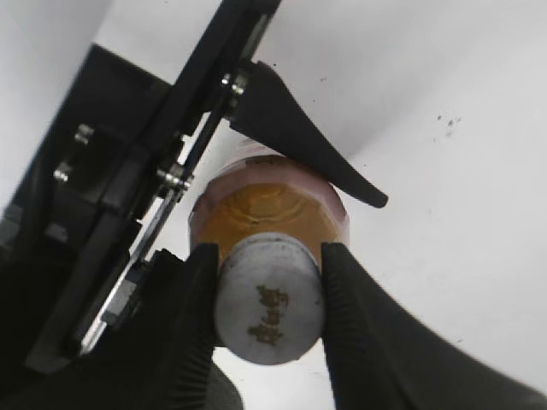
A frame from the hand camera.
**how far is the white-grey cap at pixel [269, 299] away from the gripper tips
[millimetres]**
~20 mm.

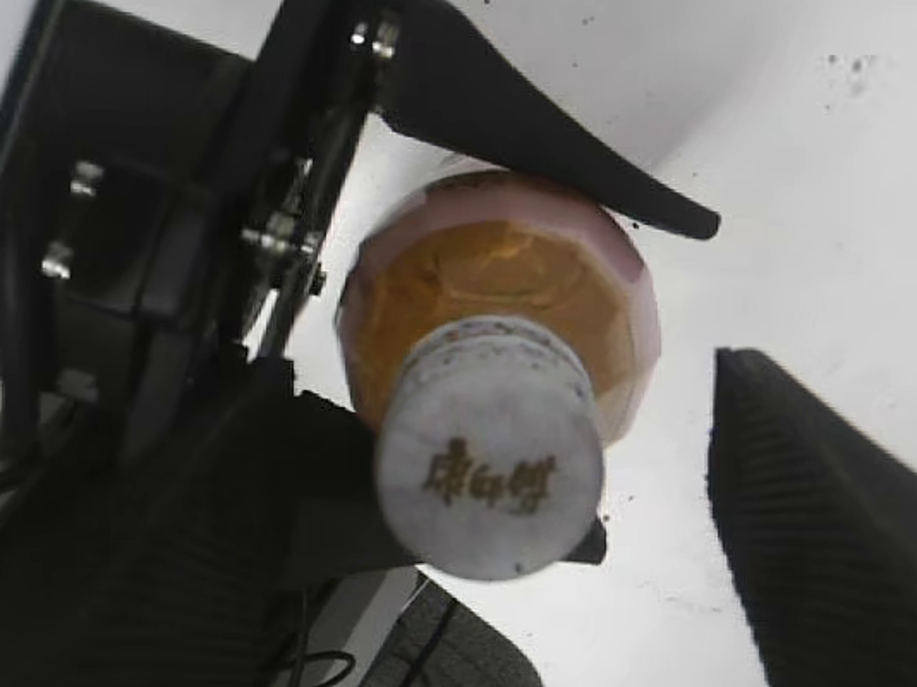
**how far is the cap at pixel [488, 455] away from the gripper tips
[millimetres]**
~21 mm.

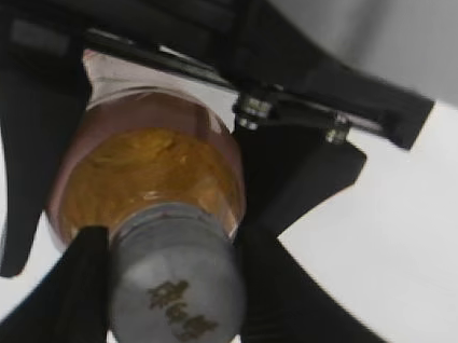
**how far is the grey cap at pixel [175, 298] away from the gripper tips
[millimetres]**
~22 mm.

